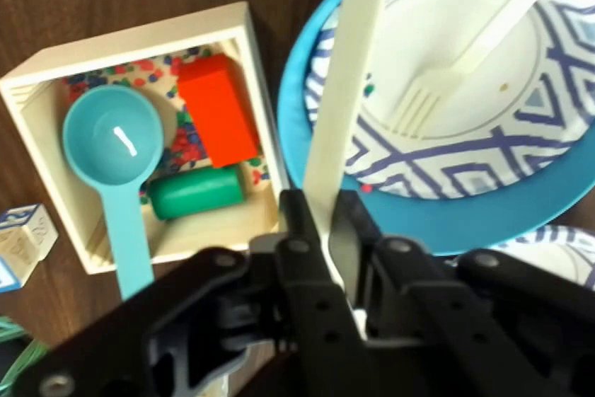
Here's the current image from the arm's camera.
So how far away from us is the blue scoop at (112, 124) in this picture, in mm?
The range from the camera to the blue scoop at (112, 124) is 317 mm.

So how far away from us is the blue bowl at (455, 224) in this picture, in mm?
The range from the camera to the blue bowl at (455, 224) is 303 mm.

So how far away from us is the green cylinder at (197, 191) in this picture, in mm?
The range from the camera to the green cylinder at (197, 191) is 332 mm.

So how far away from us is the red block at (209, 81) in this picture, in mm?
The range from the camera to the red block at (209, 81) is 285 mm.

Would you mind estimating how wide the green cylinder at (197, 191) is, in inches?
The estimated width of the green cylinder at (197, 191) is 1.1 in.

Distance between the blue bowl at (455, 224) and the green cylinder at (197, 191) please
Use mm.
The estimated distance from the green cylinder at (197, 191) to the blue bowl at (455, 224) is 156 mm.

